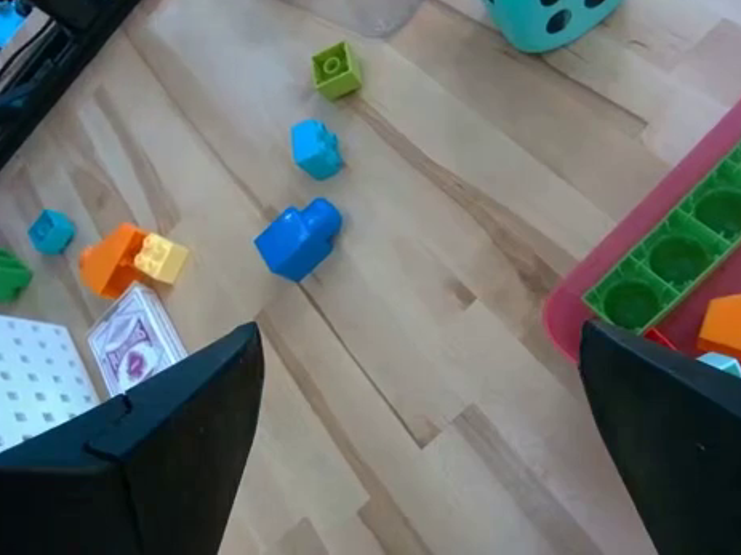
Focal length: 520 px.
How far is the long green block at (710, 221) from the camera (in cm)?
23.4
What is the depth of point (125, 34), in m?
0.573
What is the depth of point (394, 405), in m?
0.326
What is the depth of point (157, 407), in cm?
6.9
